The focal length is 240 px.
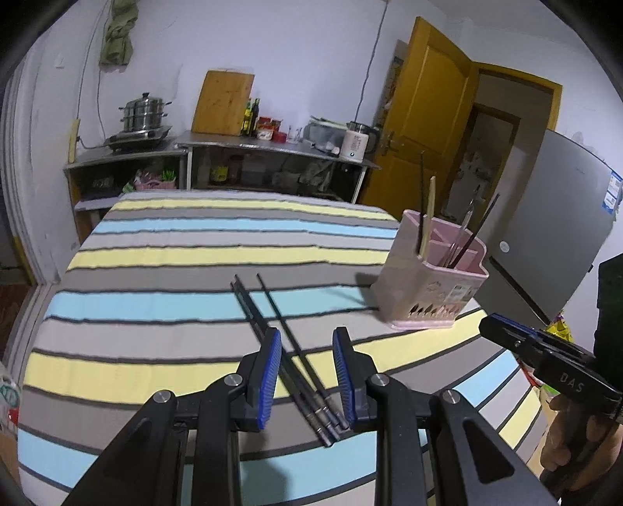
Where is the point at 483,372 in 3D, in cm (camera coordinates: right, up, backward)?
(27.6, -15.7, -27.6)

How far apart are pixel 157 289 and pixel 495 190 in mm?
3283

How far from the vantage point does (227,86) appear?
1084 mm

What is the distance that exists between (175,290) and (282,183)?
1408 millimetres

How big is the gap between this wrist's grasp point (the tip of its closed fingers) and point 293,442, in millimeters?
127

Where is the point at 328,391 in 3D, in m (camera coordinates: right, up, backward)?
(0.020, -0.123, -0.225)

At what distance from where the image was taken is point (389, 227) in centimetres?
61.2

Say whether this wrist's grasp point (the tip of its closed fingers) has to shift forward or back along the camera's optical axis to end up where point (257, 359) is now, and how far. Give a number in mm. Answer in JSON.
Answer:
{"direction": "back", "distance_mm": 38}

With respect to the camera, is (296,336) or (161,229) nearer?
(296,336)

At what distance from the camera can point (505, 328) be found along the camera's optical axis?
13.3 centimetres

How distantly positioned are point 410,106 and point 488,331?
1666 mm

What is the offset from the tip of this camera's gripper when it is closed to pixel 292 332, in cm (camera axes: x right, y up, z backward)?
(-1.9, -3.6, -14.6)

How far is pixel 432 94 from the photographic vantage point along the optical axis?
1.175 meters

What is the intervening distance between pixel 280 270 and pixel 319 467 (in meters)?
0.273

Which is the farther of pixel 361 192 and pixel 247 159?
pixel 361 192

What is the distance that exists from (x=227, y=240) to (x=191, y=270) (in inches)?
3.86

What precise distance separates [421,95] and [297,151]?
1.010 m

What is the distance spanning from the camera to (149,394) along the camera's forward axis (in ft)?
0.555

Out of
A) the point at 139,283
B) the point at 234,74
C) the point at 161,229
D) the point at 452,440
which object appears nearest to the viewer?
the point at 452,440

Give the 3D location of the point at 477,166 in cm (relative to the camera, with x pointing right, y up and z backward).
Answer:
(275.8, 171.8, -289.8)

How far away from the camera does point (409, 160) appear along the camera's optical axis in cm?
150.5

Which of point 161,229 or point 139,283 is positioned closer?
point 139,283

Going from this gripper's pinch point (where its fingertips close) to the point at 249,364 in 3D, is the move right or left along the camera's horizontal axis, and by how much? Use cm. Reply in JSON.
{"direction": "left", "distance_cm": 2.4}

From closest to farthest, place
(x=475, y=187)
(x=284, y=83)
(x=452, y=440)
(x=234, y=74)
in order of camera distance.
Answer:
(x=452, y=440), (x=234, y=74), (x=284, y=83), (x=475, y=187)

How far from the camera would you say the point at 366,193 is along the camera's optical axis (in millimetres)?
1580

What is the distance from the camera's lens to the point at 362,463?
0.166m

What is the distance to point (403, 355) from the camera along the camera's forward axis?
0.920 ft
